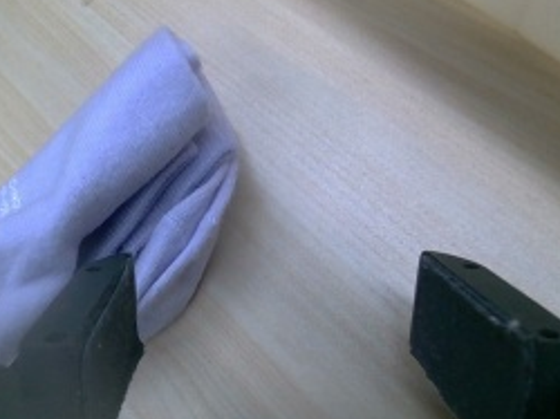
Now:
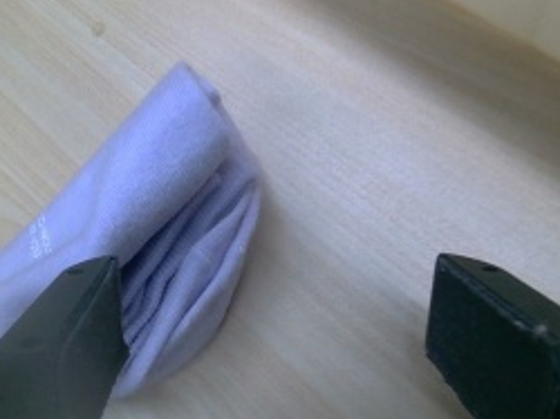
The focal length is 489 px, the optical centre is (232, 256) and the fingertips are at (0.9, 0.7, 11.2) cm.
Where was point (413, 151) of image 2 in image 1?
[395, 135]
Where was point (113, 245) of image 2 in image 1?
[80, 205]
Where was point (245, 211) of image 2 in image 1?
[220, 183]
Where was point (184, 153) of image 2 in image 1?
[160, 116]
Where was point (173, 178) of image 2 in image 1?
[147, 140]
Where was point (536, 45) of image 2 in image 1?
[523, 34]
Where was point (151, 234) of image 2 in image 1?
[123, 200]
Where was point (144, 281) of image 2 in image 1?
[114, 249]
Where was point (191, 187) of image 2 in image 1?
[166, 152]
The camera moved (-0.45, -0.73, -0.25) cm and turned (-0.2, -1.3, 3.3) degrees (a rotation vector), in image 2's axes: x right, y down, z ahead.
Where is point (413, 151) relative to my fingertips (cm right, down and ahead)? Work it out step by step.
Same point in image 1: (395, 135)
Lens distortion: small
Without the rotation = (395, 135) rotated by (0.2, 1.3, -3.3) degrees = (400, 123)
Disparity in y = 123 − 151 = -28 px
Pixels from centre = 123 − 256 = -133 px
Depth = (focal length × move down − pixels from centre × move ahead) / disparity = (489 × (-0.73) − (-133) × (-0.25)) / (-28) = (-356.97 − 33.25) / (-28) = -390.22 / (-28) = 13.9 cm
Right of the camera = (x − centre x) × depth / focal length = (413 − 232) × 13.9 / 489 = 5.1 cm
Down from the camera = (y − centre y) × depth / focal length = (151 − 256) × 13.9 / 489 = -3.0 cm
Offset = (right, down, depth) − fingertips = (5.1, -3.0, 13.9) − (0.9, 0.7, 11.2) = (4.2, -3.7, 2.7) cm
Between the fingers? no
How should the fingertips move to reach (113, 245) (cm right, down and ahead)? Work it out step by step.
Same point in image 1: (80, 205)
Lens distortion: small
Without the rotation = (80, 205) rotated by (0.2, 1.3, -3.3) degrees = (89, 212)
Disparity in y = 212 − 245 = -33 px
Pixels from centre = 212 − 256 = -44 px
Depth = (focal length × move down − pixels from centre × move ahead) / disparity = (489 × (-0.73) − (-44) × (-0.25)) / (-33) = (-356.97 − 11) / (-33) = -367.97 / (-33) = 11.2 cm
Right of the camera = (x − centre x) × depth / focal length = (113 − 232) × 11.2 / 489 = -2.7 cm
Down from the camera = (y − centre y) × depth / focal length = (245 − 256) × 11.2 / 489 = -0.3 cm
Offset = (right, down, depth) − fingertips = (-2.7, -0.3, 11.2) − (0.9, 0.7, 11.2) = (-3.6, -1.0, 0.0) cm
Between the fingers? maybe
